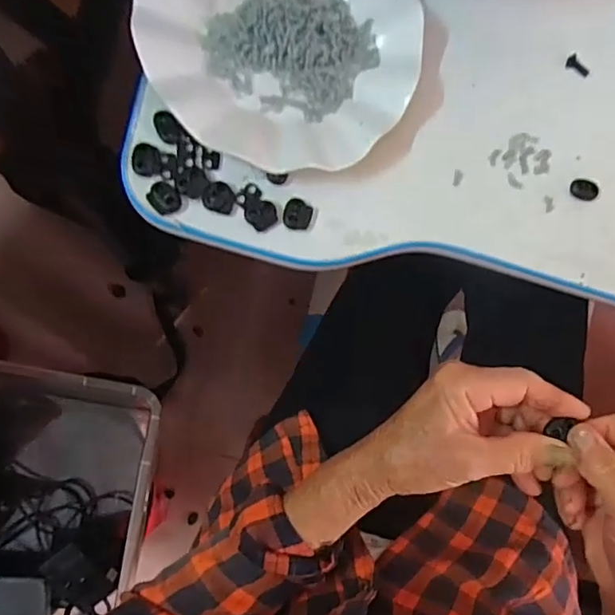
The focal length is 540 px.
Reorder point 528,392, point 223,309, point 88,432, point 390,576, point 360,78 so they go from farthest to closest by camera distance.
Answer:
point 223,309 → point 88,432 → point 360,78 → point 390,576 → point 528,392

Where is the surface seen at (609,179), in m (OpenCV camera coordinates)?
(0.232, -0.095, 0.422)

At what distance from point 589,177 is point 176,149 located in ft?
0.988

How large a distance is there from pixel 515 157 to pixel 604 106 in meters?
0.084

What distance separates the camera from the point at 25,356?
1152 millimetres

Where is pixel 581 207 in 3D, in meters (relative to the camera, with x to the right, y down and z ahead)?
(0.208, -0.073, 0.415)

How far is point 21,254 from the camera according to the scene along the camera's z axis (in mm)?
1072

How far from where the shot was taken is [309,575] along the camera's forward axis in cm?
33.6

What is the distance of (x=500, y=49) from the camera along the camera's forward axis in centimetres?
44.2

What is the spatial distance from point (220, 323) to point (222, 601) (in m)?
0.773

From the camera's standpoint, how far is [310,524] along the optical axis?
0.334 meters

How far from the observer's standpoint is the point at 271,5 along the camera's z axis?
422mm

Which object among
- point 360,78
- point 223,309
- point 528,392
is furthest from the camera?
point 223,309

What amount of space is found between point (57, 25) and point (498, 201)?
42.0 centimetres

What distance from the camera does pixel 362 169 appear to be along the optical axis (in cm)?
41.1

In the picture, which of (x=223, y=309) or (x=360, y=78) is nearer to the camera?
(x=360, y=78)

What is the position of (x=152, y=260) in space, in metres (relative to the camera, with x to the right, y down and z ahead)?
(-0.219, -0.057, 0.853)

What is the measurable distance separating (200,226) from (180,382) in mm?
696

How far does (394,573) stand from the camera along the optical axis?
14.86 inches

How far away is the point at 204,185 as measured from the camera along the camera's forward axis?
40.3 centimetres

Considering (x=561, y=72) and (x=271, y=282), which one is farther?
(x=271, y=282)

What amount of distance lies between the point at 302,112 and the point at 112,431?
49.6 cm

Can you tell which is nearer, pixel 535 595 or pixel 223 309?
pixel 535 595
